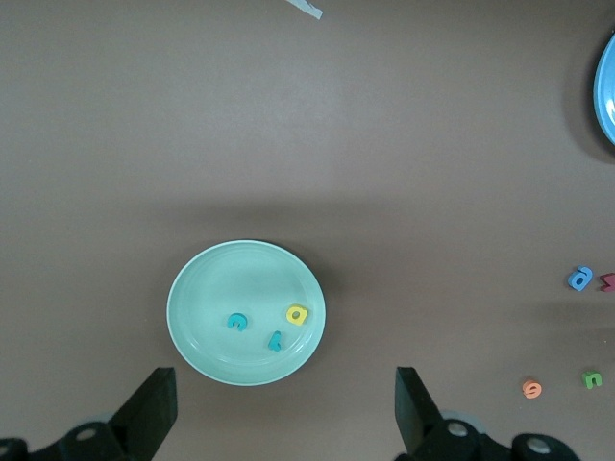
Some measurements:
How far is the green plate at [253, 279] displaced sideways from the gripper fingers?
left 0.064 meters
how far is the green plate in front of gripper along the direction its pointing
0.315 meters
